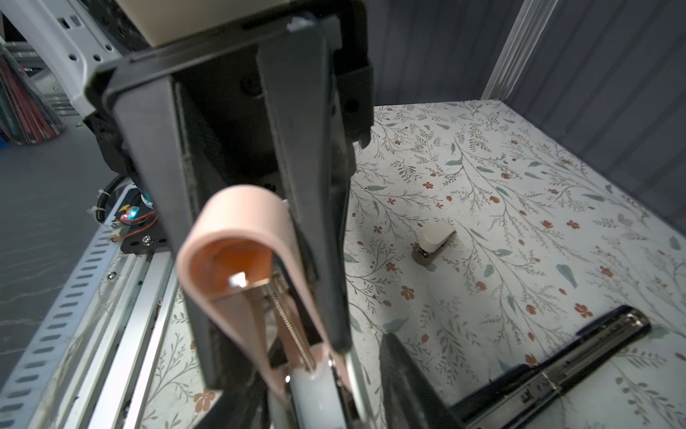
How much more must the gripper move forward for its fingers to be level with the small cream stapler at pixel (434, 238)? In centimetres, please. Still 18.4 cm.
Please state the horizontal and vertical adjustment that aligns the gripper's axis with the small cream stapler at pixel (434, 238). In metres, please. Move the gripper 0.130 m to the right and 0.074 m down.
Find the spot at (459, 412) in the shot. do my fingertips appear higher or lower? The fingertips are higher in the shot.
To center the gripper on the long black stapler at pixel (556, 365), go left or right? Going by the photo, right.
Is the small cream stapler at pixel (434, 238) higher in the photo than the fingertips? Yes.
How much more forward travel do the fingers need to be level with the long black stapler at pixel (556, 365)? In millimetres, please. I'd say 72 mm.
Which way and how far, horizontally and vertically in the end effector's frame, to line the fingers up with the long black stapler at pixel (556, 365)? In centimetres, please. The alignment correction needed for the long black stapler at pixel (556, 365) in the tool frame is 20.9 cm to the right and 13.1 cm down.
